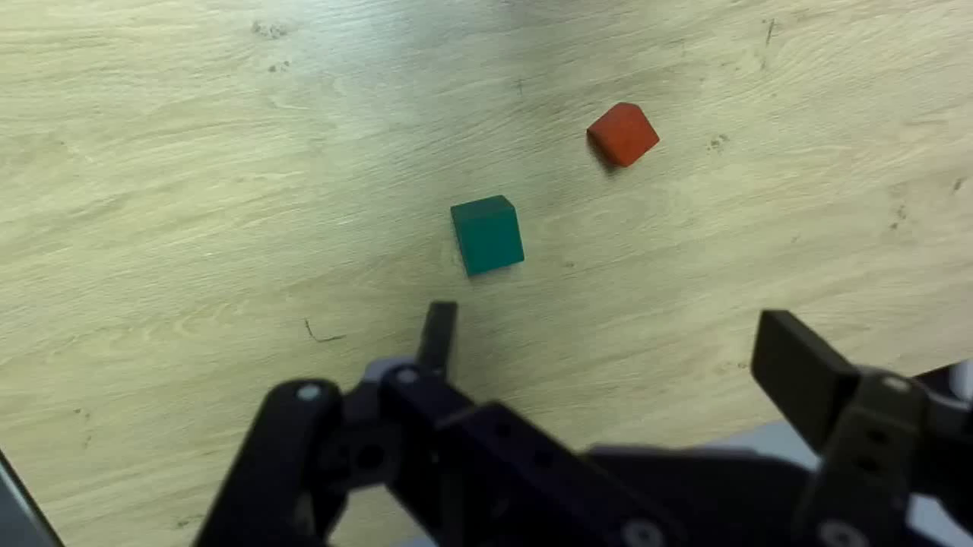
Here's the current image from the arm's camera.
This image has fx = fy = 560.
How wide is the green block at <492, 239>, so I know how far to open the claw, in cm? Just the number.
5.5
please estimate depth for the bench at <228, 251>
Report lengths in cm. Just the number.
47.8
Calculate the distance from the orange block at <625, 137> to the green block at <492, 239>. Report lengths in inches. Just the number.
5.7
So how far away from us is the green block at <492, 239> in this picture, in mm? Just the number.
477
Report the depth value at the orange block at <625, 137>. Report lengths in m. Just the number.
0.484
